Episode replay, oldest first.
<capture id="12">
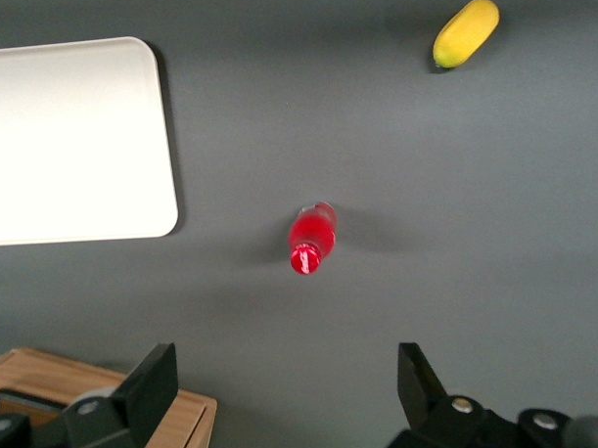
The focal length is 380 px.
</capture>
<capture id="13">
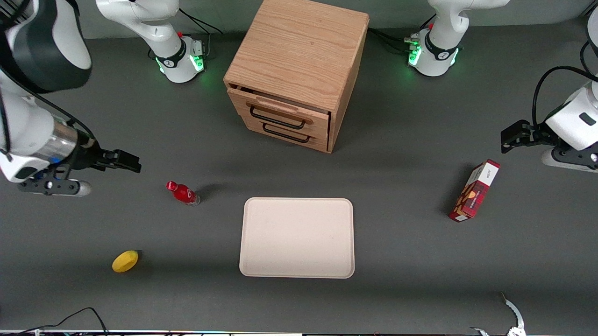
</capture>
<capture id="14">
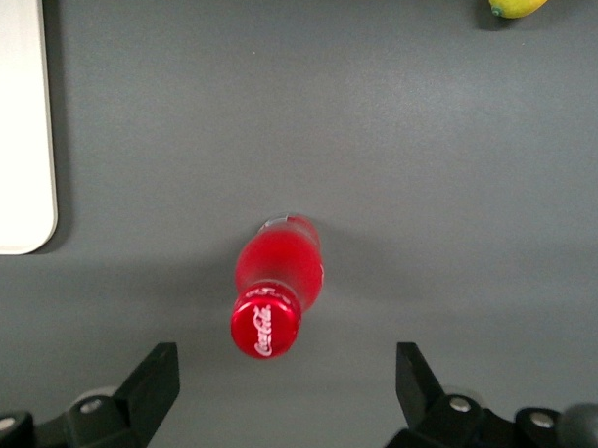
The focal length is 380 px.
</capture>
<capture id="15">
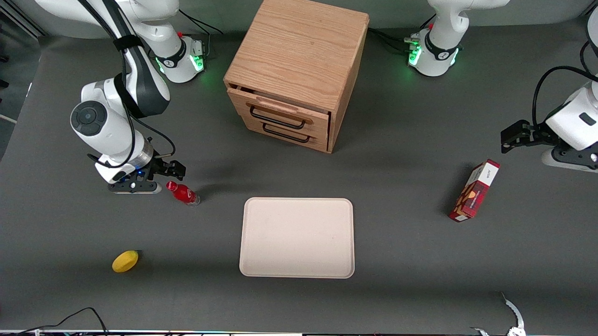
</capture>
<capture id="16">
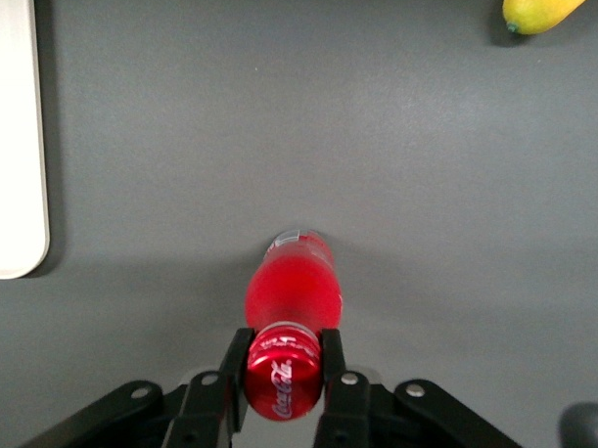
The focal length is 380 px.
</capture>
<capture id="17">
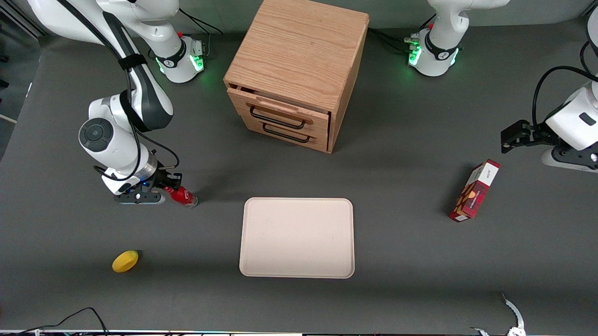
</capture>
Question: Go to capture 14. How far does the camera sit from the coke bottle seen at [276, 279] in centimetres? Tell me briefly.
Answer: Approximately 16.6 cm.

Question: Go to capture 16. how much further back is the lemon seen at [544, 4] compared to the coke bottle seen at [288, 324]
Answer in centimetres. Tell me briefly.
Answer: The lemon seen at [544, 4] is farther by 12.1 cm.

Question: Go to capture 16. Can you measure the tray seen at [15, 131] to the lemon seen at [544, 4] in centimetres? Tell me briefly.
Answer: That's roughly 40.7 cm.

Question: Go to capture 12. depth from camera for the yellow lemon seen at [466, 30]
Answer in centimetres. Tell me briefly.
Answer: Somewhere near 41.6 cm.

